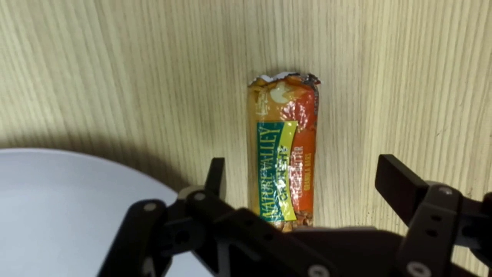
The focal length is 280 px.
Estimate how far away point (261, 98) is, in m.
0.167
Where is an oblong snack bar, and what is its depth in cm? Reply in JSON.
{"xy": [282, 94], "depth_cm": 16.5}
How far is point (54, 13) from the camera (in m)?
0.161
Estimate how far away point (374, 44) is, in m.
0.187
